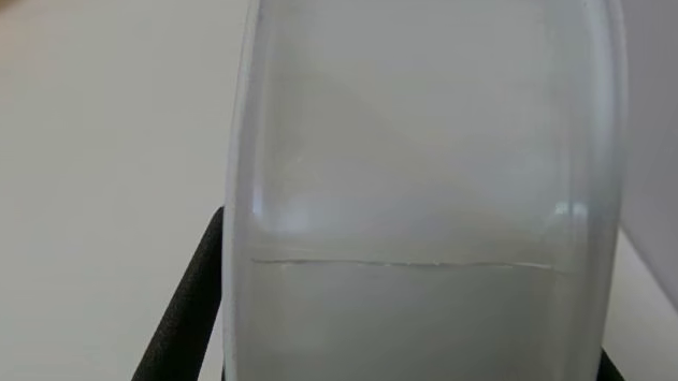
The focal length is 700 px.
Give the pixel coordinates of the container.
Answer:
(422, 283)

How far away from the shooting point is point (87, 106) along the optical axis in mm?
314

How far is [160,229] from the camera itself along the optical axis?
0.892 ft

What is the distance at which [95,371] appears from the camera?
0.225 metres

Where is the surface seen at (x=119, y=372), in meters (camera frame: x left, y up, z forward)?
(0.074, -0.061, 0.226)

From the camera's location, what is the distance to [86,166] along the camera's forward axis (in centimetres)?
29.0

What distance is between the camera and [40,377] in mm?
221

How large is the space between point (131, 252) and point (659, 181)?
0.190 m

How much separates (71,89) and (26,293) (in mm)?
114

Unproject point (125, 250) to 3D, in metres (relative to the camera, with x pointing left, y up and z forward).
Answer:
(0.082, -0.023, 0.262)

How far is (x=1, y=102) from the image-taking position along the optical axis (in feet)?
1.012

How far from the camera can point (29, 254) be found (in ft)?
0.837

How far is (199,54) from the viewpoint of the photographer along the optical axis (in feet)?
1.145
